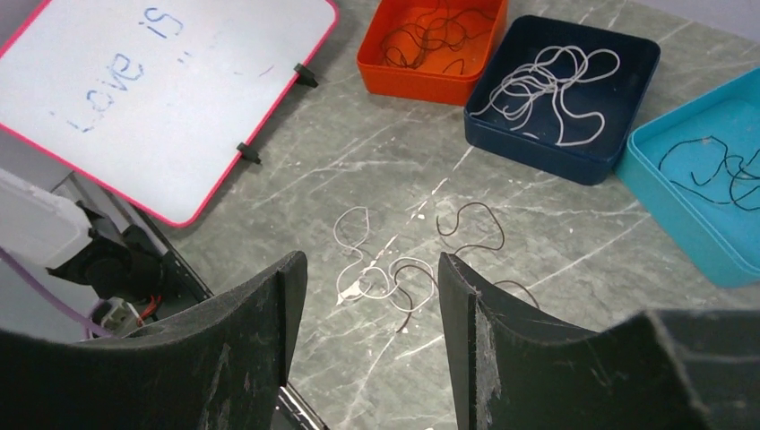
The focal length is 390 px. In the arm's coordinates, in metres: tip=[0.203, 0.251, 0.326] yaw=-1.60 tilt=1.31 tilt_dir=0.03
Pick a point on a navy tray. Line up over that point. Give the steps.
Navy tray: pixel (582, 163)
Where the gripper would land: (441, 348)
Gap right in the picture ≈ 0.172 m
Gap up in the picture ≈ 0.190 m
Picture right, in the arm's axes = (cos(yaw), sin(yaw)) = (cos(-1.60), sin(-1.60)) = (-0.029, -1.000)
Picture up, in the arm's axes = (-sin(yaw), cos(yaw)) = (1.000, -0.029)
Move = gap right × picture right + gap up × picture up = 0.172 × (-0.029, -1.000) + 0.190 × (1.000, -0.029) = (0.185, -0.178) m
New position = tip + move = (0.203, 0.251) + (0.185, -0.178) = (0.388, 0.073) m
Distance to move = √(0.185² + (-0.178)²) = 0.257 m
Lined up to begin with (within 0.02 m)? 0.257 ≥ 0.02, so no
